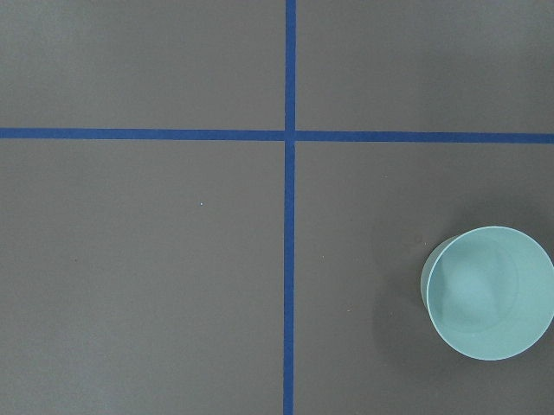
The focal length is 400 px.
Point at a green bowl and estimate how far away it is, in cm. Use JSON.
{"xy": [489, 291], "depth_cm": 40.3}
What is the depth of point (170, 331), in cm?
39.8
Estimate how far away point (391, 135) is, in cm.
39.8
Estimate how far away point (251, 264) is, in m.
0.398
